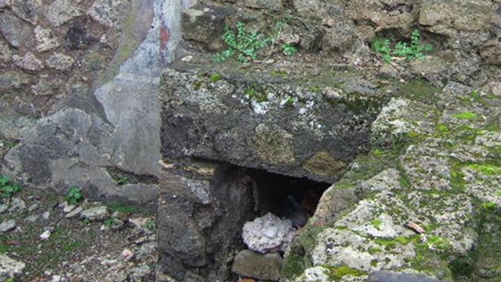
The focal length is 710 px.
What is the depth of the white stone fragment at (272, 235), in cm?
328.1
